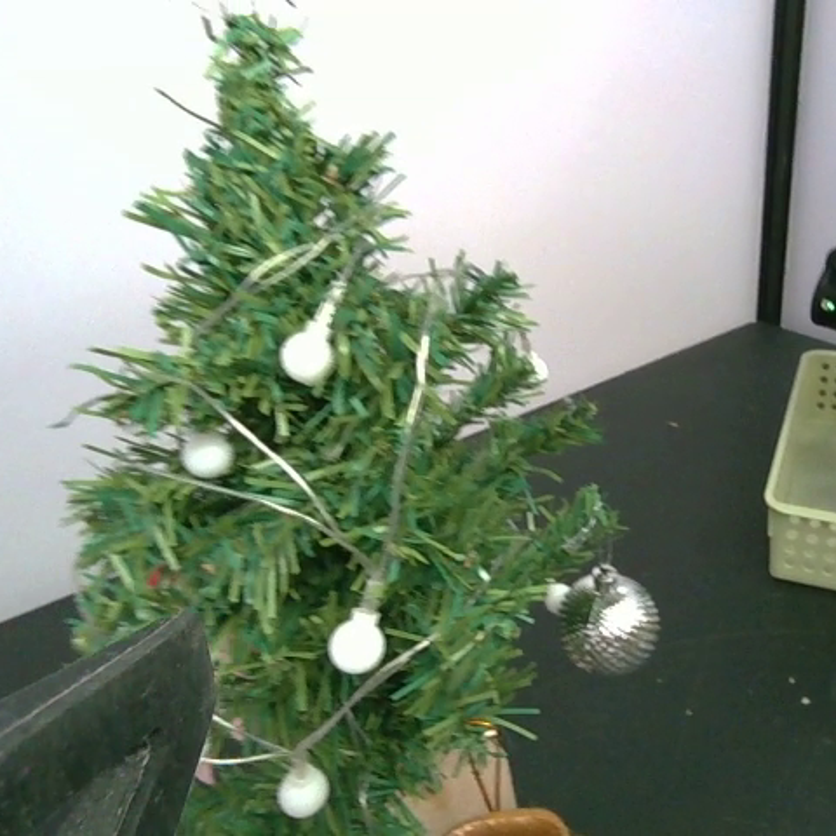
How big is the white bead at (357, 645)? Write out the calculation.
Real span ≈ 1.5 cm
Opposite edges: (336, 667), (377, 626)
Span in the image = sqrt((377 - 336)^2 + (667 - 626)^2) = 58 px
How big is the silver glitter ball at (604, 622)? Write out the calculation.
Real span ≈ 4.6 cm
Opposite edges: (565, 596), (650, 653)
Span in the image = sqrt((650 - 565)^2 + (653 - 596)^2) = 102 px
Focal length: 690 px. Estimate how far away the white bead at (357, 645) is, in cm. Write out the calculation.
Depth = focal length * real span / span in the image = 690 * 1.5 / 58 = 17.8 cm
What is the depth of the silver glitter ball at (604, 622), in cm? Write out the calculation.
Depth = focal length * real span / span in the image = 690 * 4.6 / 102 = 31.1 cm
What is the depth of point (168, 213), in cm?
21.1
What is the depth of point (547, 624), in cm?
54.9
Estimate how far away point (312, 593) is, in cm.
21.7
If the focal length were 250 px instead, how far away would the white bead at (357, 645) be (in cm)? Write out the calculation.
Depth = focal length * real span / span in the image = 250 * 1.5 / 58 = 6.5 cm
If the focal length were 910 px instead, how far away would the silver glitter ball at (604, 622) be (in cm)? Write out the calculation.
Depth = focal length * real span / span in the image = 910 * 4.6 / 102 = 41.0 cm
